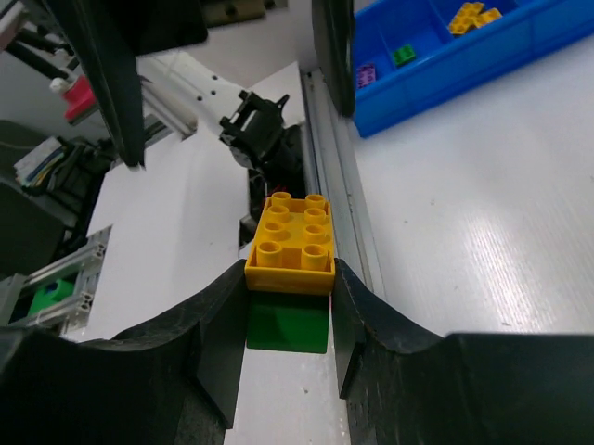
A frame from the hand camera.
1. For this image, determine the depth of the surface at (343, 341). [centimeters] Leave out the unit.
9.5
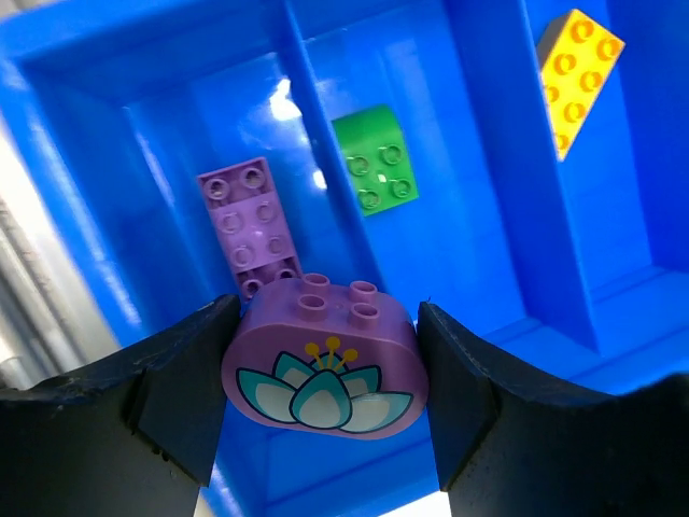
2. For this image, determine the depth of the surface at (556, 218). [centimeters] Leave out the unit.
18.1
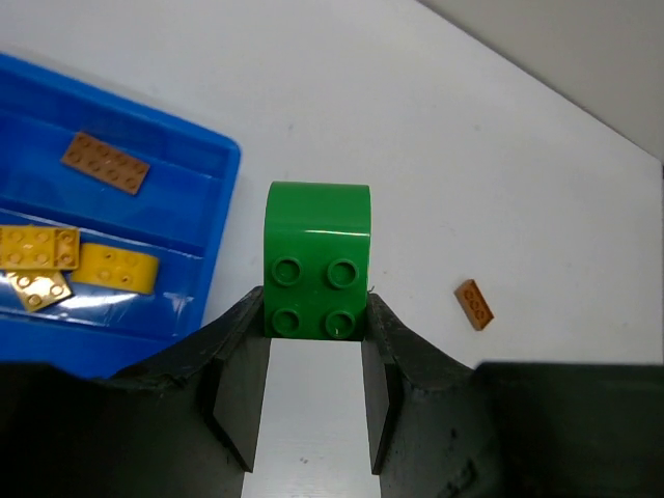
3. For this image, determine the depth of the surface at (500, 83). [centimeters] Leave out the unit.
64.1
